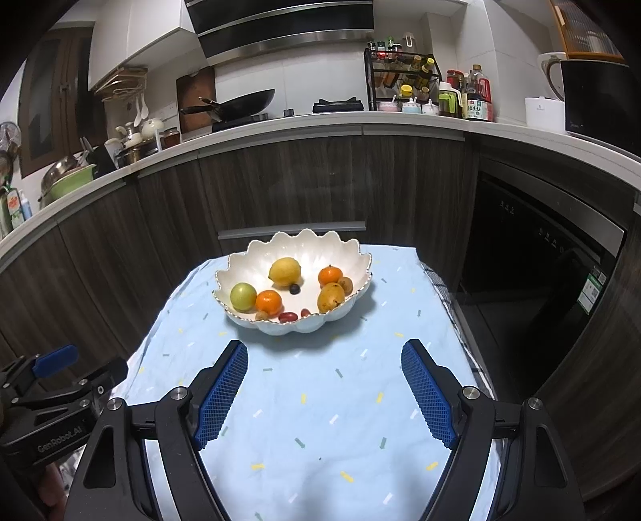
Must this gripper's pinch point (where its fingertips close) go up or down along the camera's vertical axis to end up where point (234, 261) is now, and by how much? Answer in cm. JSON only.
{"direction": "up", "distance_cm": 6.5}

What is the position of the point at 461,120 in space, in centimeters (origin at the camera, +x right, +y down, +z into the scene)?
(43.8, -49.7, 58.9)

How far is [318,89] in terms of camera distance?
3.350 feet

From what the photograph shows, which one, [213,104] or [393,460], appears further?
[213,104]

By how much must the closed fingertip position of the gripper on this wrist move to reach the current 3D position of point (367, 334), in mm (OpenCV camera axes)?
(65, 53, 239)

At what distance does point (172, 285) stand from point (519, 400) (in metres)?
1.492

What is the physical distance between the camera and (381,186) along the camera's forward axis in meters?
0.776

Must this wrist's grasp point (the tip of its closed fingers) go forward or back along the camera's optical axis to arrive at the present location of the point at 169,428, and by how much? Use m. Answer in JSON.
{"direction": "back", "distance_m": 0.075}

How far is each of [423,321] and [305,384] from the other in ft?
0.683

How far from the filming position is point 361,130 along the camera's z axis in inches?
26.56

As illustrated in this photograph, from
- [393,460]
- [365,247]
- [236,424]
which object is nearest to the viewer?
[393,460]

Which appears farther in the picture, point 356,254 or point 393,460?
point 356,254

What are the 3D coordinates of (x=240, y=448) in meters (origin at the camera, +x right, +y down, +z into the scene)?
(-0.098, 0.201, 0.226)

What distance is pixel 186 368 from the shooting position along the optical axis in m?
0.329

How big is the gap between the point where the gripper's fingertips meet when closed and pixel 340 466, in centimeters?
18.5

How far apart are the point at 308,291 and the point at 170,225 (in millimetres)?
809

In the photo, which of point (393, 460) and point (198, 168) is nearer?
point (393, 460)

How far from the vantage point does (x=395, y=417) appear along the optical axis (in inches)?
9.90

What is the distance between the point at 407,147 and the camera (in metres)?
0.690

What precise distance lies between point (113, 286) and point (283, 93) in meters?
1.217

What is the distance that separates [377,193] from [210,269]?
0.575 meters

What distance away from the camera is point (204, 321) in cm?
41.6

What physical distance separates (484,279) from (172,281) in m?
1.361

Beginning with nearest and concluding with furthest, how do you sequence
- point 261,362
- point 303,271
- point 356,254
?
point 261,362
point 356,254
point 303,271

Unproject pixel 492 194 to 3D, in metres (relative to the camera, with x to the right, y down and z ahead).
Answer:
(0.509, -0.249, 0.597)

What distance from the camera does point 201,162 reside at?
29.61 inches

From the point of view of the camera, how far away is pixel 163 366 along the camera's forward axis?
0.327 m
